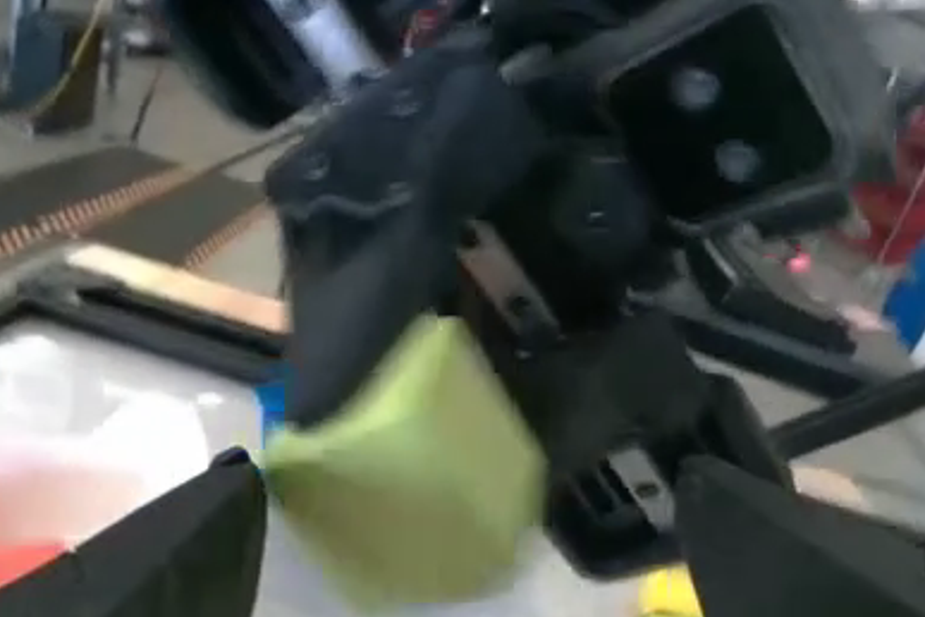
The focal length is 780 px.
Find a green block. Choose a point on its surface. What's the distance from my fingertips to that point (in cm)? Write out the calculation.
Where the fingertips would meet: pixel (478, 486), depth ≈ 11.0 cm
Green block: pixel (400, 469), depth ≈ 10.7 cm
Forward = object depth − fingertip depth = 10.7 − 11.0 = -0.3 cm
Right of the fingertips ≈ -1.1 cm
Down from the fingertips ≈ -0.3 cm
Total distance = √(forward² + right² + down²) = √((-0.3)² + (-1.1)² + (-0.3)²) = 1.2 cm
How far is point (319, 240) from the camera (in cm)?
15.5
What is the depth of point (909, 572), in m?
0.070
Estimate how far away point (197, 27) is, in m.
0.165
